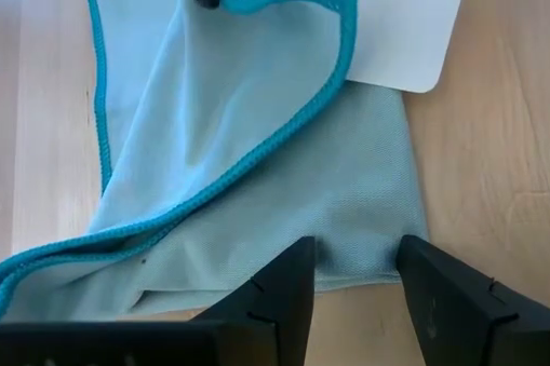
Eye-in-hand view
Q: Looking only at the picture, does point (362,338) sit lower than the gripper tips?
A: Yes.
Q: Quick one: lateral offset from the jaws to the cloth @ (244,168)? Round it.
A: Should be 4 cm to the left.
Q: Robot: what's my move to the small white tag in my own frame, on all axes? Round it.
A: 2 cm to the right, 7 cm up and 3 cm forward to get there.
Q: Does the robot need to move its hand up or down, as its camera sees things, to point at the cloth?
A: Needs to go up.
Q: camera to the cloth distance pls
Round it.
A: The depth is 12 cm.
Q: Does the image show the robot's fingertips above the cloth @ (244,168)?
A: No.
